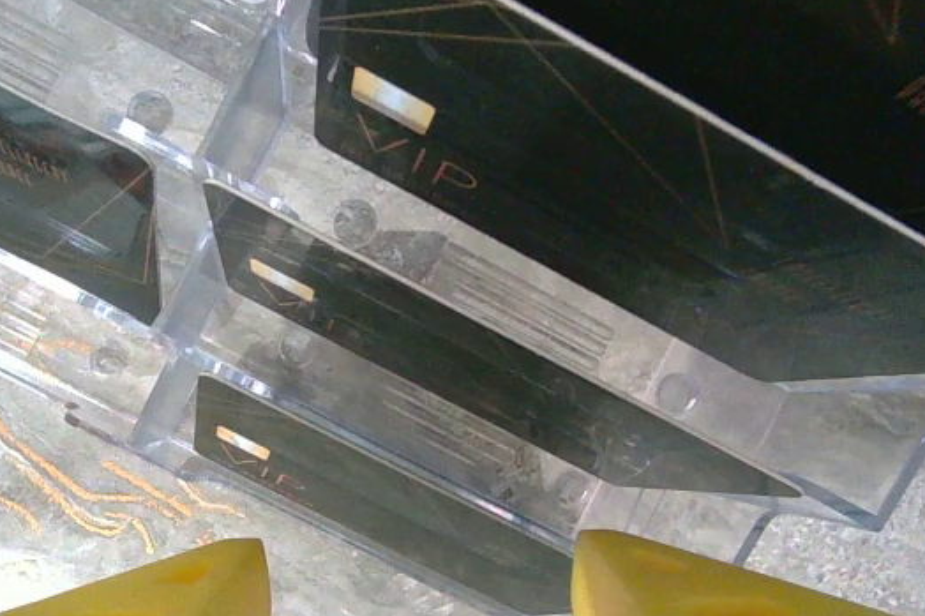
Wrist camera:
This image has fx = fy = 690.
If the camera moved only as far as the black credit card at [805, 9] is away, would it still fall short of the black VIP card at [25, 180]?
yes
By the rule that equal-sized things look smaller with distance, which of two equal-sized objects at these positions would seem smallest, the black VIP card at [25, 180] or the black credit card at [805, 9]?
the black VIP card
To widen the gap between the black credit card at [805, 9] and the black VIP card at [25, 180] by nudging only the black VIP card at [25, 180], which side of the black VIP card at [25, 180] do you touch, left or right, in the camera's view?
right
If the black credit card at [805, 9] and the black VIP card at [25, 180] swapped places, would the black credit card at [805, 9] end up farther right in the picture?
no
